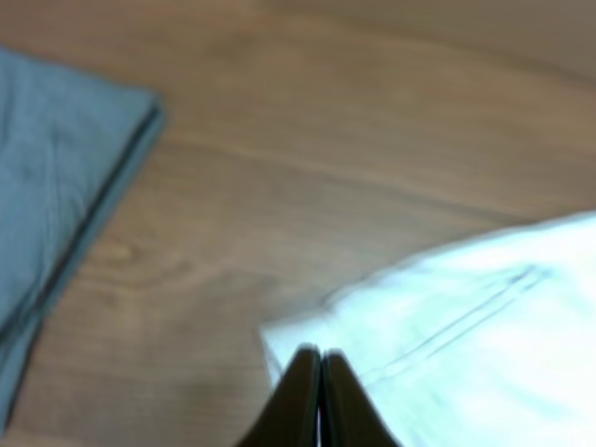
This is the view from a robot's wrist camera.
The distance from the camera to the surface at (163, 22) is 36 centimetres.
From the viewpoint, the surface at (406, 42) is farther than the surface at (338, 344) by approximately 12 centimetres.
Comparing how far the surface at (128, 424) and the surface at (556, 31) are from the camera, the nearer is the surface at (128, 424).
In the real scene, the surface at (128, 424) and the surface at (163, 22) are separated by 32 centimetres, point to point.
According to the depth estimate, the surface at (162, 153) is 31 centimetres from the camera.
